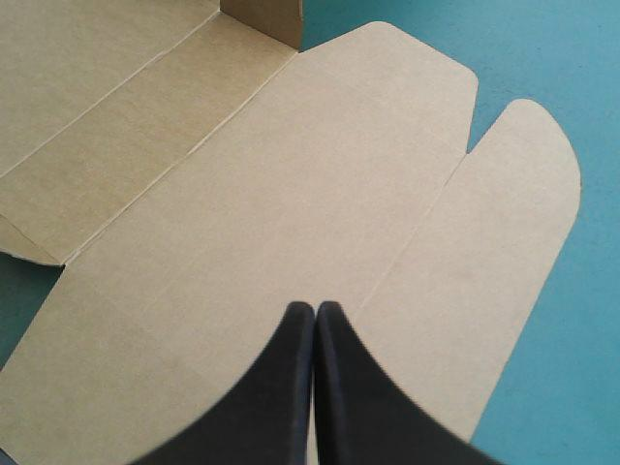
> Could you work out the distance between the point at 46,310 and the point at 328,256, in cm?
About 19.5 cm.
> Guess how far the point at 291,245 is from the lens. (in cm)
About 36.0 cm.
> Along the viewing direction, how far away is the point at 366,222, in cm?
About 37.6 cm.
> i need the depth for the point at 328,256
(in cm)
About 35.8 cm.
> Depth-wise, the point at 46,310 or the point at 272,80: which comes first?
The point at 46,310.
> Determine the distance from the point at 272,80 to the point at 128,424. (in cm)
About 29.7 cm.
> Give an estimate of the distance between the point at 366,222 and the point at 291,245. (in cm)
About 6.3 cm.
